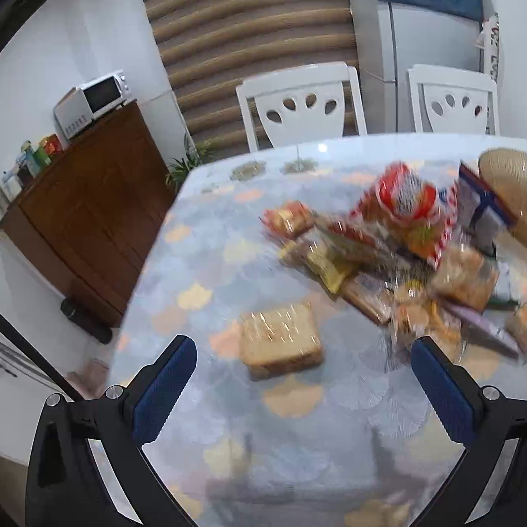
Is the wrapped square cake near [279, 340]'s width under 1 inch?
No
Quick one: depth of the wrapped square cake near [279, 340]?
Looks like 9.4 inches.
